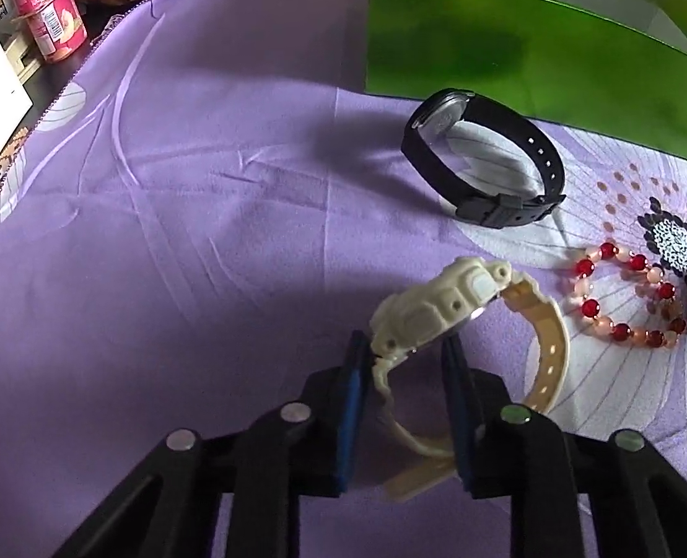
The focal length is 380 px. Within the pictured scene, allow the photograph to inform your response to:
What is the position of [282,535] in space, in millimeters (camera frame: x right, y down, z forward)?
(-12, 42, 52)

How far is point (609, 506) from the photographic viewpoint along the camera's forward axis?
51 mm

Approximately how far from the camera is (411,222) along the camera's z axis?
151 mm

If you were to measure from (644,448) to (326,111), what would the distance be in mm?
186

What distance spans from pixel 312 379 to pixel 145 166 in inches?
5.51

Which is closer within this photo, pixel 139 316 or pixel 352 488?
pixel 352 488

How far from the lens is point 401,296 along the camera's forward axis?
4.24 inches

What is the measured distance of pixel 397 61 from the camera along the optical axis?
15.9 centimetres

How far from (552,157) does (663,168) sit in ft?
0.335

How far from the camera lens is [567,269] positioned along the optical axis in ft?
0.460

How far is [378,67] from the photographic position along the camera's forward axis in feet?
0.539

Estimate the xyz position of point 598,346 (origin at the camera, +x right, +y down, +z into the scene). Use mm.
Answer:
(101, 30, 127)

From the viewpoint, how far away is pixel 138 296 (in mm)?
141

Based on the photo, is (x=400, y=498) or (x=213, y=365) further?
(x=213, y=365)

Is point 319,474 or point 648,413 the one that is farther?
point 648,413

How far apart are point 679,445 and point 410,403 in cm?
12.5

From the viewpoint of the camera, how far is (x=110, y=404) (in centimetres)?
12.4
